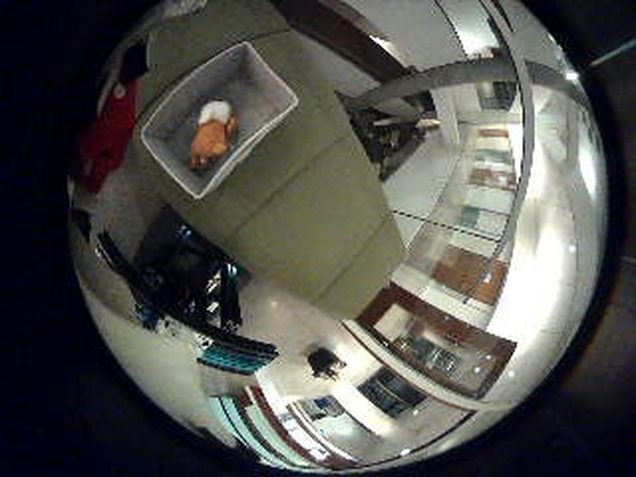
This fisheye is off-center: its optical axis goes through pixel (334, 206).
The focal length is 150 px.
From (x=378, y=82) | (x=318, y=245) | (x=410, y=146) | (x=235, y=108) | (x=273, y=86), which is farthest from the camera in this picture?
(x=410, y=146)

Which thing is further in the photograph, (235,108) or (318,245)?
(318,245)

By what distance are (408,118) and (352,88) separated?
294.7 centimetres

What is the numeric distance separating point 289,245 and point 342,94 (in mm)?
5708

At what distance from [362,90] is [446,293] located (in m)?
5.961

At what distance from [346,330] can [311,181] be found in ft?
7.272

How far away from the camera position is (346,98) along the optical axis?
500.8 centimetres

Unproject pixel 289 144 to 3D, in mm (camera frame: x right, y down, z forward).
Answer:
(-175, -211, 514)

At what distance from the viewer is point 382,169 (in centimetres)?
550.7

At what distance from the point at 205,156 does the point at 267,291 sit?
1121mm

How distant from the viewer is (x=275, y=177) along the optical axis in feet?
1.672

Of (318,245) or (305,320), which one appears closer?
(318,245)

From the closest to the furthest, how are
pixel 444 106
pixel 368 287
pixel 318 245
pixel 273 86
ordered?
pixel 273 86 → pixel 318 245 → pixel 368 287 → pixel 444 106

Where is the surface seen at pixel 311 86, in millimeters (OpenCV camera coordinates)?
(-105, -470, 509)

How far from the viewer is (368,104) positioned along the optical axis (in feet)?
15.768

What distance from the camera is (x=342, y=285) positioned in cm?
81.3

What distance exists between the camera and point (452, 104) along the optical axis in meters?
3.224

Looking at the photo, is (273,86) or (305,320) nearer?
(273,86)

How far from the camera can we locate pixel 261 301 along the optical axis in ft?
3.240

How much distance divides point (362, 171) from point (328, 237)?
1.207 feet

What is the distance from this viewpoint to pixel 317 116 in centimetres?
55.2

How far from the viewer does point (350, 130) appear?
2.173 ft

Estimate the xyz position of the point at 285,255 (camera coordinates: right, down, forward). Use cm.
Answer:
(-21.5, 22.4, 58.1)
